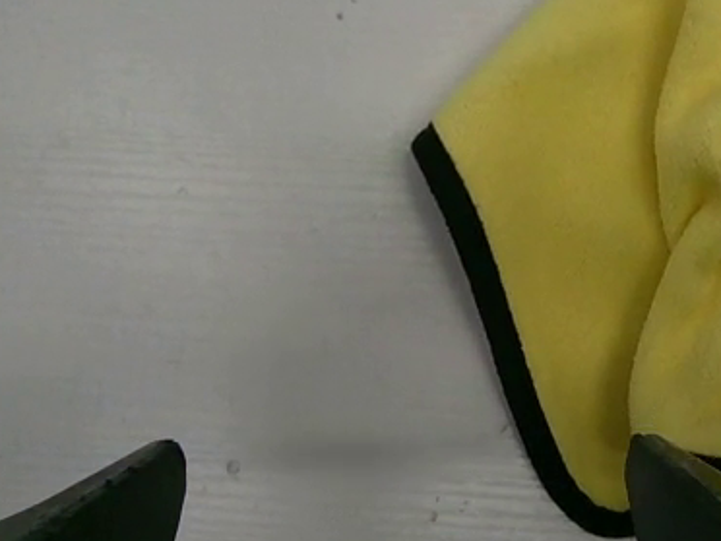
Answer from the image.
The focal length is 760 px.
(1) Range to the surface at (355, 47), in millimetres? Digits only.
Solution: 240
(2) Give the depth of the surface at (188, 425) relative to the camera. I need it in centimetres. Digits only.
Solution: 23.8
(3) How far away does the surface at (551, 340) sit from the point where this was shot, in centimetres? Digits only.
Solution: 23.2
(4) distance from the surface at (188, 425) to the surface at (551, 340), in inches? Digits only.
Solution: 4.6
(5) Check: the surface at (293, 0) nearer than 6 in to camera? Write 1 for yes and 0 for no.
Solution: 0
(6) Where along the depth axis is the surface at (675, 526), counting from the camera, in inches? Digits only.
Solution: 4.4
